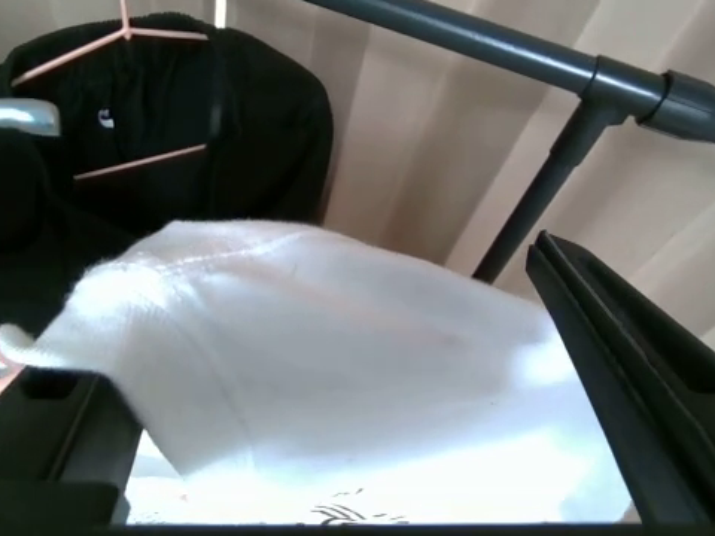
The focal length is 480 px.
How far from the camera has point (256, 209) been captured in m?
0.543

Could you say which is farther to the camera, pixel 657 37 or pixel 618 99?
pixel 657 37

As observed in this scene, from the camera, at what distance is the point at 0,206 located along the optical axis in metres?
0.399

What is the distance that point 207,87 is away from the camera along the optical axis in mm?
468

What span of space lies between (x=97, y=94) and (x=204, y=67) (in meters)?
0.102

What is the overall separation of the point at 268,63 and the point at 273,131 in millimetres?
67

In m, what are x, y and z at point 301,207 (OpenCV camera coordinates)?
(-0.070, -0.075, 0.598)

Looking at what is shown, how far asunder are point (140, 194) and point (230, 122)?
0.391 ft

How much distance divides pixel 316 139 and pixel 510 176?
0.259 m

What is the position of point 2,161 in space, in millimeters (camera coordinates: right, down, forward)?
(-298, -89, 381)

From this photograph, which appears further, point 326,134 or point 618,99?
point 326,134

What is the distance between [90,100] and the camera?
1.389 ft

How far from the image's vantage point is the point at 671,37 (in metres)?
0.492

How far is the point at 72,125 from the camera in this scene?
43.0 cm

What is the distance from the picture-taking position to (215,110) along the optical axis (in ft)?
1.554

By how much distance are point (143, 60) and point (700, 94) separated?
413 millimetres

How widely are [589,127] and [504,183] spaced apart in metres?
0.331

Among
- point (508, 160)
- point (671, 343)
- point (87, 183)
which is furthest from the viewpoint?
point (508, 160)

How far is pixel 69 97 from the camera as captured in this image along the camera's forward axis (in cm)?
41.6

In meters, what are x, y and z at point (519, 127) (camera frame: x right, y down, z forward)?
(0.190, -0.167, 0.584)

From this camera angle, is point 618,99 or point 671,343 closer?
point 671,343

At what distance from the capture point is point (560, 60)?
0.295m

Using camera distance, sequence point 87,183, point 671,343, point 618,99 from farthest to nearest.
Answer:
point 87,183
point 618,99
point 671,343
